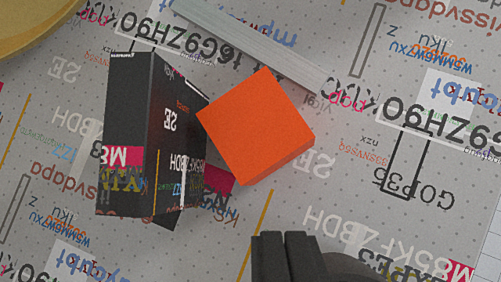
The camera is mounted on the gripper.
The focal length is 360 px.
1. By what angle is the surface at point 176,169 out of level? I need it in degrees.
90 degrees
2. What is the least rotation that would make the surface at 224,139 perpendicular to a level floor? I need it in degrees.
90 degrees
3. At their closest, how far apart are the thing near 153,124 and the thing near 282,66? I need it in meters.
0.04 meters
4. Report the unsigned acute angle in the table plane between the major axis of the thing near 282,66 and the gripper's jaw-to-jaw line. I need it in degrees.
34 degrees
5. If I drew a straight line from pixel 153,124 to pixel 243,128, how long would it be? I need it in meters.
0.05 meters
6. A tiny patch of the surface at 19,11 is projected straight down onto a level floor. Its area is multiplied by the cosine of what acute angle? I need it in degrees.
0 degrees
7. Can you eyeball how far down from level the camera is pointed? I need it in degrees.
79 degrees
